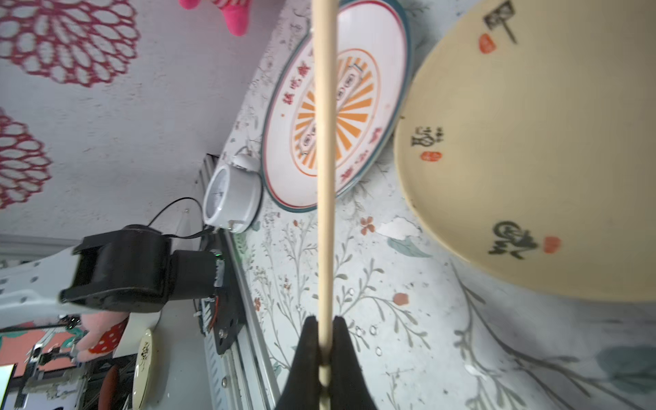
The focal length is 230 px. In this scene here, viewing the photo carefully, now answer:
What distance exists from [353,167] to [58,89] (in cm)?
53.9

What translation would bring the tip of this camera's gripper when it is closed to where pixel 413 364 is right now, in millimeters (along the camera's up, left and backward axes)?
(-42, -53, -44)

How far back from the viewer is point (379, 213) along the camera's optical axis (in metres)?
0.18

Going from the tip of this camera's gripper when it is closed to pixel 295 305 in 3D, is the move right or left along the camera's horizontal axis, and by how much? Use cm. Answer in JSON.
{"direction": "left", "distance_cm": 3.1}

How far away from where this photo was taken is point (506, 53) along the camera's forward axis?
0.13 meters

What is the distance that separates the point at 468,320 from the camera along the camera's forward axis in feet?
0.41

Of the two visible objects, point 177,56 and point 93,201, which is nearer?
point 177,56

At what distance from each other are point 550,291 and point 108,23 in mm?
614

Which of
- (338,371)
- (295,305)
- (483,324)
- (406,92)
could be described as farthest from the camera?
(295,305)

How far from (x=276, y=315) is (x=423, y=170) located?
7.85 inches

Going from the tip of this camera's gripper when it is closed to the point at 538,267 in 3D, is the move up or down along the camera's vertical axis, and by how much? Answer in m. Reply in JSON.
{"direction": "up", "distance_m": 0.023}

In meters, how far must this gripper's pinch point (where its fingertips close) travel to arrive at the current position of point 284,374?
0.17

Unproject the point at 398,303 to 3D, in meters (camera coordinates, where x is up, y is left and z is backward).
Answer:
(-0.064, -0.049, -0.152)

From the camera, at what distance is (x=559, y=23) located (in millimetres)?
116

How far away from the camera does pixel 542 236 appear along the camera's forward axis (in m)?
0.11

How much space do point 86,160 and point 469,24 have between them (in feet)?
2.13

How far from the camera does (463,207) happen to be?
0.432ft

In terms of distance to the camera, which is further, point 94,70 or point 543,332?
point 94,70

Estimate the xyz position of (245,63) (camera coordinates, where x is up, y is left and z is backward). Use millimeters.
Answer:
(280, 174, -500)

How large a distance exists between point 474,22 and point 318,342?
0.599ft

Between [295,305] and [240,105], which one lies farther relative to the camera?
[240,105]

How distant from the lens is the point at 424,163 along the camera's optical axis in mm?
150

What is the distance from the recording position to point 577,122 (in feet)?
0.35

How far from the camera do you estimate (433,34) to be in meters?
0.17

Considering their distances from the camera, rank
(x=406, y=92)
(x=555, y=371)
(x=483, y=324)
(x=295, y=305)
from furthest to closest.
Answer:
(x=295, y=305) → (x=406, y=92) → (x=483, y=324) → (x=555, y=371)

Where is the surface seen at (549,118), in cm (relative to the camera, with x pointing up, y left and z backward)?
(3.8, -11.1, -11.4)

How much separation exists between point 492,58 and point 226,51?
0.50 metres
